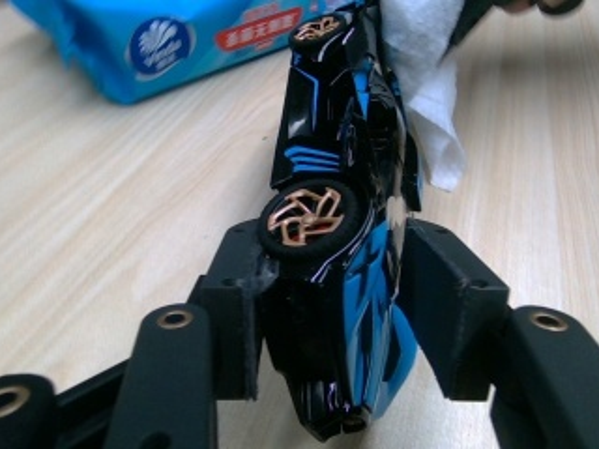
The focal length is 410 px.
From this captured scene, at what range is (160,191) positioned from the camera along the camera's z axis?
0.587ft

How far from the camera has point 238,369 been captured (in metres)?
0.073

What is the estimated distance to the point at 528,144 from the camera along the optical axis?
20.6 cm

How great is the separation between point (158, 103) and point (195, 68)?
0.029 meters

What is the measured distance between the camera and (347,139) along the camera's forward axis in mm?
100

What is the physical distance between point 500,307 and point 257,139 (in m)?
0.157

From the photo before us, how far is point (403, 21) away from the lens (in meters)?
0.155

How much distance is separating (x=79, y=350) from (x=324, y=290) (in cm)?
9.8

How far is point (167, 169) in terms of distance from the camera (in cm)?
18.9

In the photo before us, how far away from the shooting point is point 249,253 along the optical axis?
0.083 metres

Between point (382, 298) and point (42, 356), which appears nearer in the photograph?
point (382, 298)

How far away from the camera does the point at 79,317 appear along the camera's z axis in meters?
0.139

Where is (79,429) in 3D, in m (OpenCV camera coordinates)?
(-0.033, 0.031, 0.061)

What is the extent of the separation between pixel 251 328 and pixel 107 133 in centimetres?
17.1

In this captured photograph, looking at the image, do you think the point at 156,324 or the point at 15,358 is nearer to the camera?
the point at 156,324

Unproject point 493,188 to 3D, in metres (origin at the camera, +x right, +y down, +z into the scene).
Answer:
(0.088, -0.017, 0.184)

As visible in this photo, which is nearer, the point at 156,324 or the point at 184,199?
the point at 156,324

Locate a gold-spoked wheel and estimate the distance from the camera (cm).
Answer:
(307, 217), 8.8 cm
